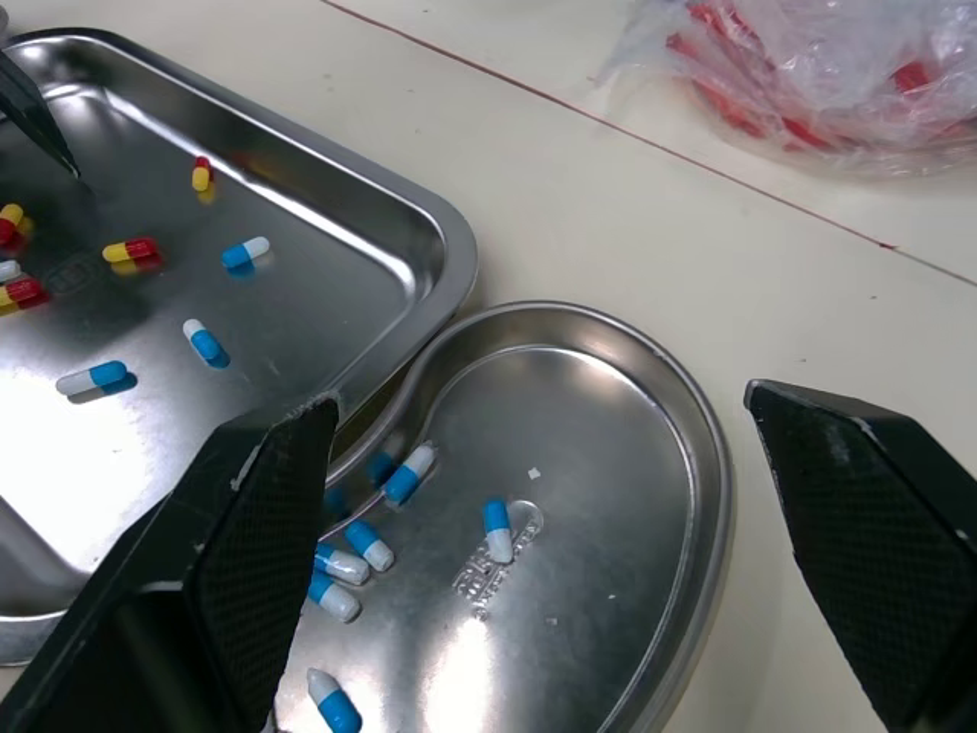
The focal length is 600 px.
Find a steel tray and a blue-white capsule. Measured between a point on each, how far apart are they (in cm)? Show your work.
Steel tray: at (368, 268), depth ≈ 25.7 cm
Blue-white capsule: at (493, 512), depth ≈ 19.0 cm
Gap across the image ≈ 10.4 cm
Depth gap = 25.7 − 19.0 = 6.7 cm
Total distance = √(gap across the image² + depth gap²) = √(10.4² + 6.7²) = 12.4 cm
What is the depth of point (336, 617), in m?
0.175
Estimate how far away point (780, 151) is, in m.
0.294
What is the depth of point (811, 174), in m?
0.295
